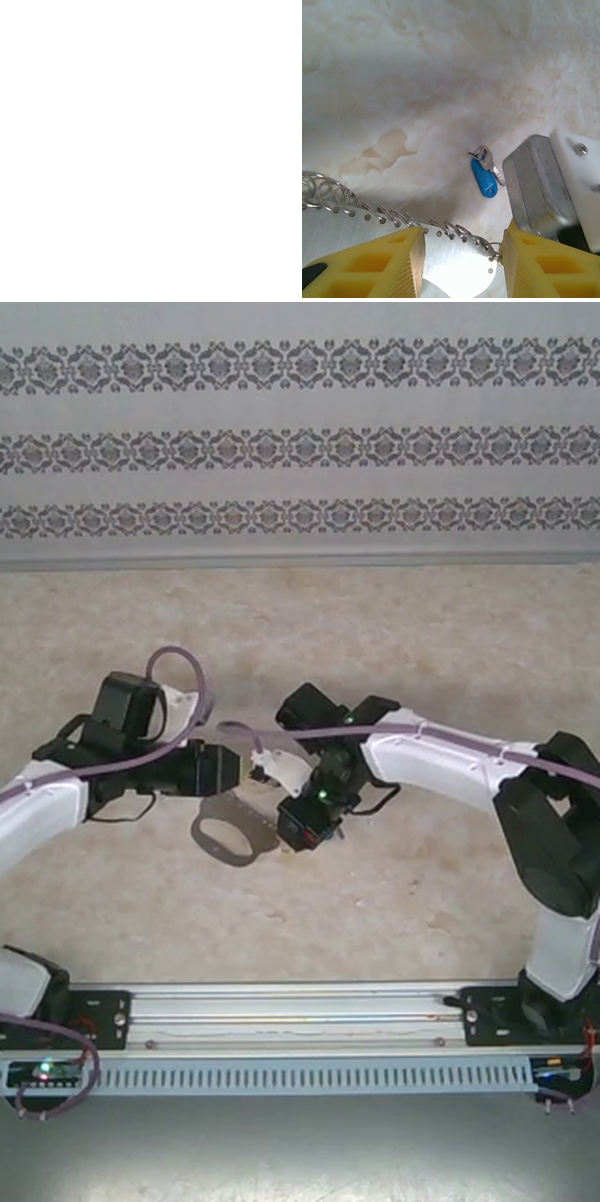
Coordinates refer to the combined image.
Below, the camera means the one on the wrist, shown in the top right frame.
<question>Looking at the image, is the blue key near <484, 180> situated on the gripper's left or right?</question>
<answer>Right</answer>
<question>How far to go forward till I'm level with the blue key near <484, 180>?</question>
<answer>14.3 cm</answer>
